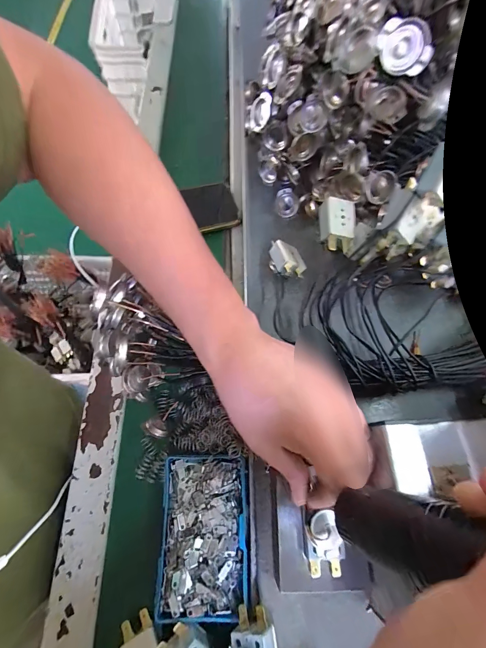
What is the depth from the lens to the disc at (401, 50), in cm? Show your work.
Edges: (409, 17), (409, 77)
Real size across the view ≈ 4.4 cm
Size in pixels = 77 − 17 = 60 px
Focal length ≈ 290 px
Distance from the camera = focal length × real size / size in pixels = 290 × 4.4 / 60 = 21.3 cm
